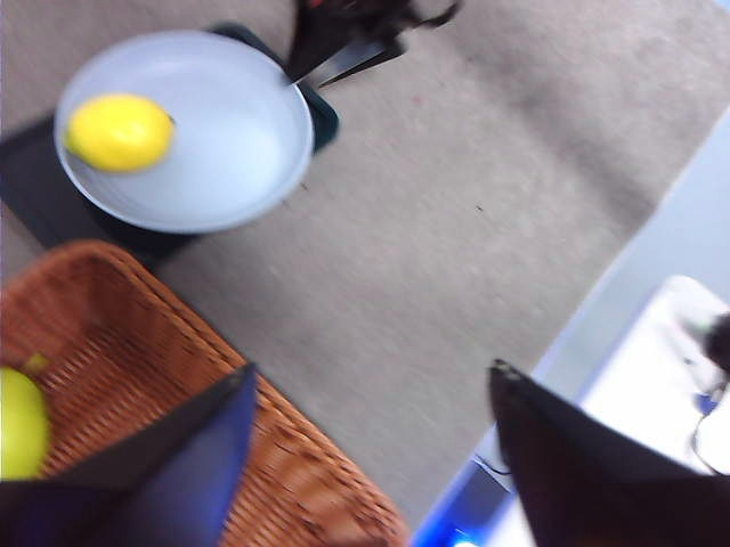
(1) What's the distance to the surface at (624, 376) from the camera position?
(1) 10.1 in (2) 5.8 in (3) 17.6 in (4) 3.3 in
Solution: 3
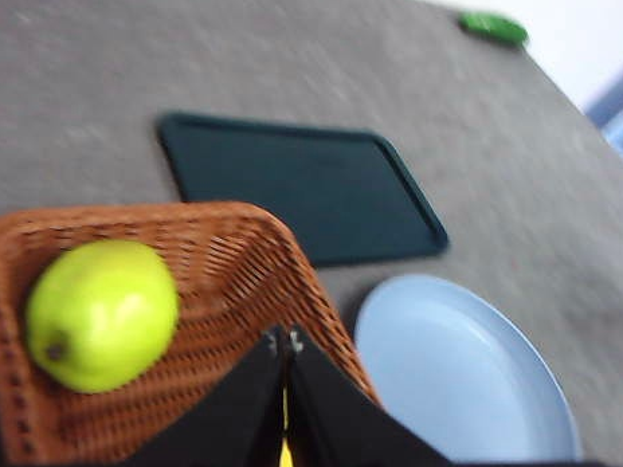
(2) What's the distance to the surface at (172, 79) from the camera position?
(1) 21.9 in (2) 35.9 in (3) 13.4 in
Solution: 1
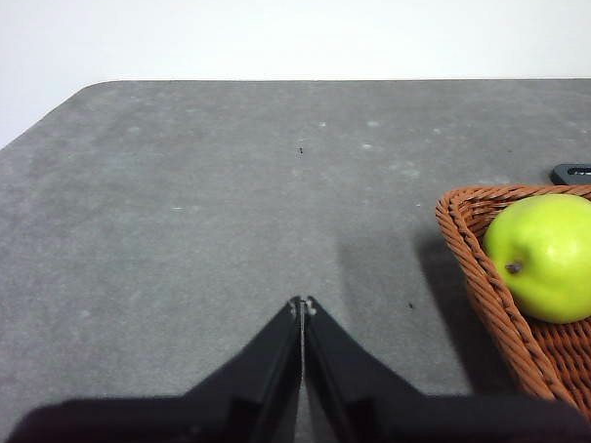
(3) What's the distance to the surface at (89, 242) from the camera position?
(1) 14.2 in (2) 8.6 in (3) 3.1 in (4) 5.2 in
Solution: 1
